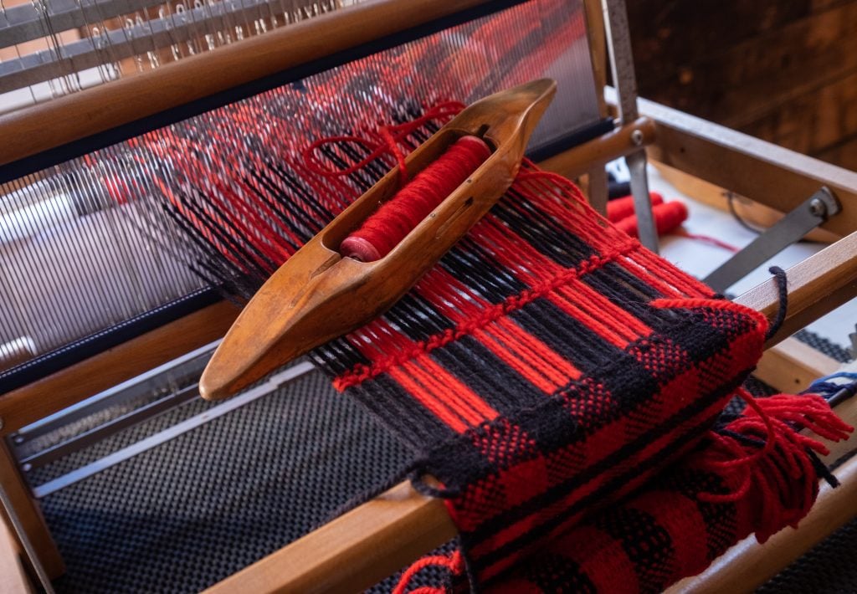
**Question:** Please report the distance between the lens and the spot at pixel (126, 301). (Unit: millimetres) Just the number.
**Answer:** 871

**Question:** What's the camera's distance to the red yarn spool at (415, 202)? (Unit: millimetres) Just the number.
**Answer:** 814

**Question:** Does the camera see the spot at pixel (798, 206) from a shorter distance than the spot at pixel (523, 430)?
**Answer:** nope

**Question:** Work out how far the spot at pixel (25, 406) is from the camera's viewpoint. (Unit: millimetres) Just the number.
**Answer:** 844

